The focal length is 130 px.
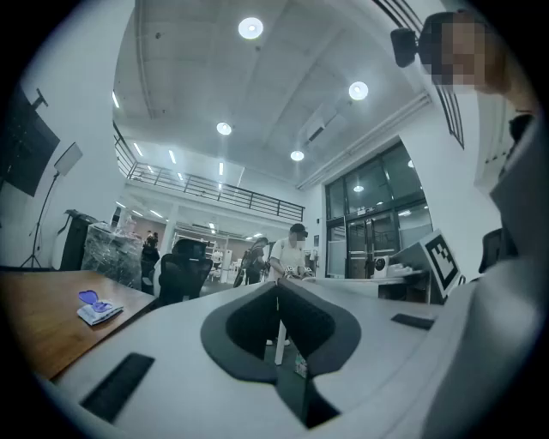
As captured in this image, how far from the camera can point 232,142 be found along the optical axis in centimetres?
490.2

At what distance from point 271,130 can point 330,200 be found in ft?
12.24

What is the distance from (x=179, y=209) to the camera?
3.97 metres

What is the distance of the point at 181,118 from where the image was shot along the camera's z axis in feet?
12.38

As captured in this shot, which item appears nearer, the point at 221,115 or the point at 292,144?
the point at 221,115

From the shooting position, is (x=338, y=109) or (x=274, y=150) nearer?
(x=338, y=109)

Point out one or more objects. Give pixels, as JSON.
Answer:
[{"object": "pack", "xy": [99, 309]}]

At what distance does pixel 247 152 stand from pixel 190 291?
5.61 m

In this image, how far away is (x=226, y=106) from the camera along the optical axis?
363.5 centimetres

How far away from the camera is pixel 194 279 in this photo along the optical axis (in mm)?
1011

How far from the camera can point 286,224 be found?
551.8 centimetres

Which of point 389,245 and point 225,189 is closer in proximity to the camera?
point 389,245

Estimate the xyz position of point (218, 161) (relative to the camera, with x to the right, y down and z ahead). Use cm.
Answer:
(-288.9, -286.1, 593.2)

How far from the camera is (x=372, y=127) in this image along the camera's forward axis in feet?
10.18

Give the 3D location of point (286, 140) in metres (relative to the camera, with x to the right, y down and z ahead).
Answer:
(0.458, -3.212, 4.852)

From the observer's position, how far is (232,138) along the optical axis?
15.643ft

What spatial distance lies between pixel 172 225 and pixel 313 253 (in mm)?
5070

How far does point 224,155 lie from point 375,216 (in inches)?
241.07
